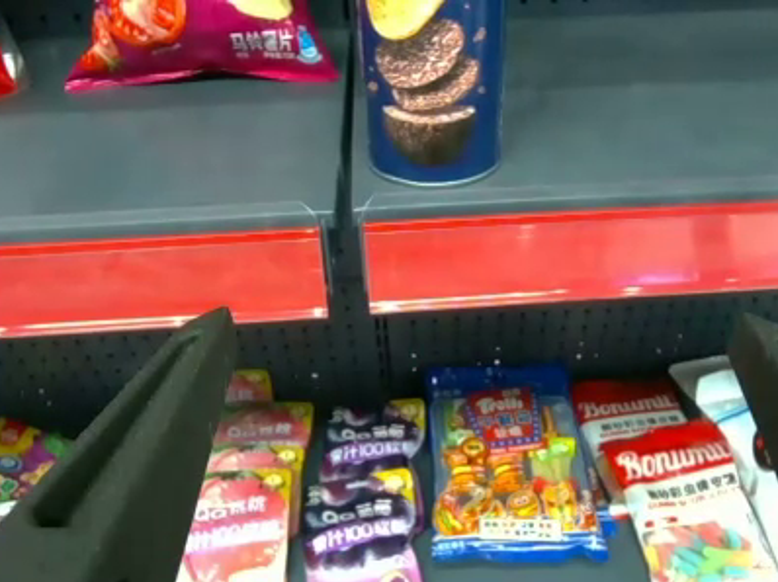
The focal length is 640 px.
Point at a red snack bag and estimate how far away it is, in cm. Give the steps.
Location: (163, 40)
Opposite edges: (93, 45), (317, 36)
Size in pixels = √((317 - 93)² + (45 - 36)²) = 224 px
Actual size ≈ 13.8 cm
Depth = focal length × actual size / size in pixels = 640 × 13.8 / 224 = 39.4 cm
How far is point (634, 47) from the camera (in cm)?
44.4
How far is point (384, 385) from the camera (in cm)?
76.3
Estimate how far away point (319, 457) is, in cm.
68.7
